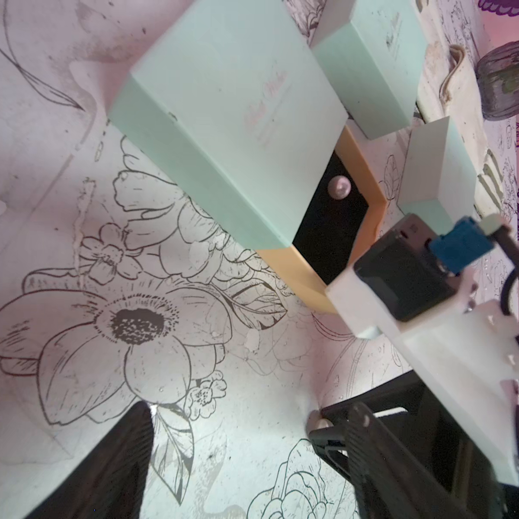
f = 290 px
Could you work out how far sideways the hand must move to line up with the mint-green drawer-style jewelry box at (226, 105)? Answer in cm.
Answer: 1.0 centimetres to the left.
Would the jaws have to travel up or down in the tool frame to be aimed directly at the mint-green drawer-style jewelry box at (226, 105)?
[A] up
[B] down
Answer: [A] up
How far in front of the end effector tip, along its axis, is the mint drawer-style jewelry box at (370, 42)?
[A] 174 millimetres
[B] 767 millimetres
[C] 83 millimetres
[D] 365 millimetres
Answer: [A] 174 millimetres
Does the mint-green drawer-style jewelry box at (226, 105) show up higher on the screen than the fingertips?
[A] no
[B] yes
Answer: [B] yes
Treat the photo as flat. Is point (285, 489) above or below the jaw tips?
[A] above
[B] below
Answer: [B] below
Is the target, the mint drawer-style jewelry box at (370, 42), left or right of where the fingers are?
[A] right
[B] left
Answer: [A] right
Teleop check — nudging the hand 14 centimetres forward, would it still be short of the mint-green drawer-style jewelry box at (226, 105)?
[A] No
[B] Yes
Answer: [A] No
